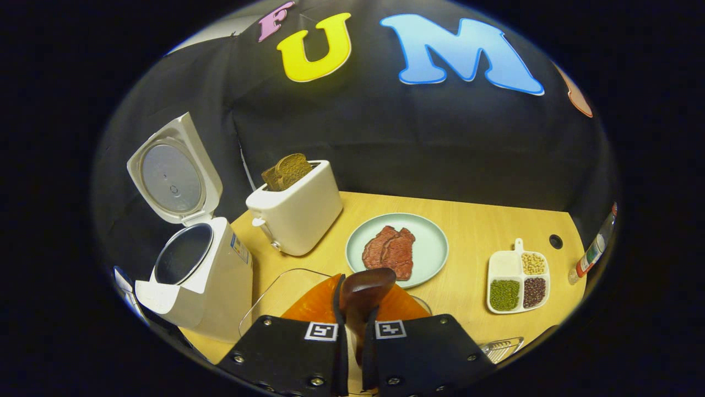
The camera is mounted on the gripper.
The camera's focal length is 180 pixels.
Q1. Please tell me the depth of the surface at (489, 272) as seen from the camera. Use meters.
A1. 0.210

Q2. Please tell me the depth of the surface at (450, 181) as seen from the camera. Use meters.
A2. 0.365

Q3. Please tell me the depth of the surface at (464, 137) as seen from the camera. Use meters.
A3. 0.288

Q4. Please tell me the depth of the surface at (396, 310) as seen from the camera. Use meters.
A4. 0.085

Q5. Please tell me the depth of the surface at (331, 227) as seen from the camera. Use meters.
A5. 0.429

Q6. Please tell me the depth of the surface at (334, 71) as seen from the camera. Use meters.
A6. 0.322

